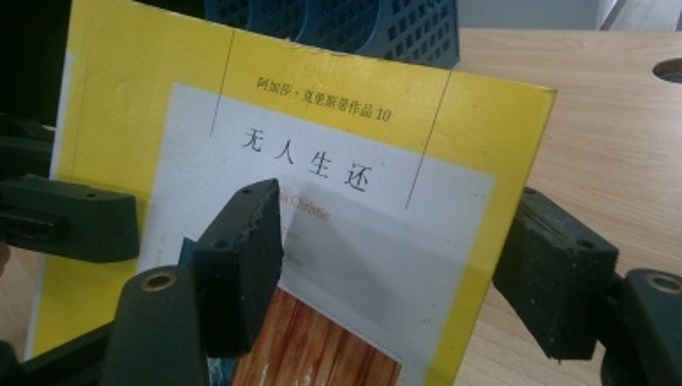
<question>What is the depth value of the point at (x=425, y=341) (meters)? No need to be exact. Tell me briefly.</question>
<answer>About 0.09 m from the camera.</answer>
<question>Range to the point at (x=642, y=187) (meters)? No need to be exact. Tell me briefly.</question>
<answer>Around 0.24 m.</answer>
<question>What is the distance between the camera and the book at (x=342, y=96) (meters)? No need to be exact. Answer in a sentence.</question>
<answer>That's 0.09 m.</answer>
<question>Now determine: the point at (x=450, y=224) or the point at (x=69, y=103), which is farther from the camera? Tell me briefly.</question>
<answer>The point at (x=69, y=103), I'd say.</answer>
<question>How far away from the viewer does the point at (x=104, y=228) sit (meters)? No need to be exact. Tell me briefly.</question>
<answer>0.13 m from the camera.</answer>
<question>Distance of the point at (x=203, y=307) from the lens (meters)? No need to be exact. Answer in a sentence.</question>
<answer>The point at (x=203, y=307) sits about 0.07 m away.</answer>
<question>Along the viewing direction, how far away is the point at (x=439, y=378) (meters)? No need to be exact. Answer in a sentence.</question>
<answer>The depth is 0.08 m.</answer>
